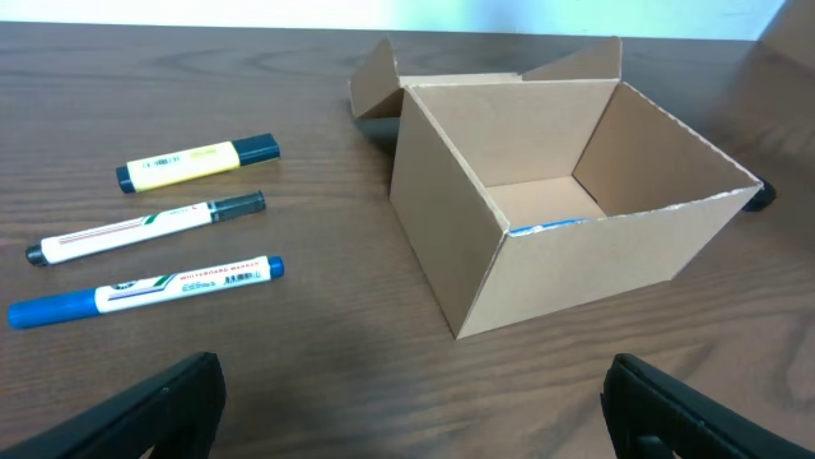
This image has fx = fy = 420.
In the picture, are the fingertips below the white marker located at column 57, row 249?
Yes
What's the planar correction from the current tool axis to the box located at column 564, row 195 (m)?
0.141 metres to the right, then 0.066 metres down
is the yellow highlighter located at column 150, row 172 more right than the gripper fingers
No
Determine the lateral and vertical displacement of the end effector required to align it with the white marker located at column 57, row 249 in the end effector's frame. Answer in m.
0.211 metres to the left, then 0.046 metres down
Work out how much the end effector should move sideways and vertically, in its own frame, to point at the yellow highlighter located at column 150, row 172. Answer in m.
0.189 metres to the left, then 0.022 metres down
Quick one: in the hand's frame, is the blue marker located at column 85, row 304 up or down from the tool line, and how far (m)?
0.062 metres down
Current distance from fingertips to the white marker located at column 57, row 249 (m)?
0.259 metres
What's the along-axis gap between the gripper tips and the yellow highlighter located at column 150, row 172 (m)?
0.215 metres
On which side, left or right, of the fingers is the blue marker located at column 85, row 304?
Left
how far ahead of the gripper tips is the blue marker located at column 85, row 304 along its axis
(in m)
0.112 metres
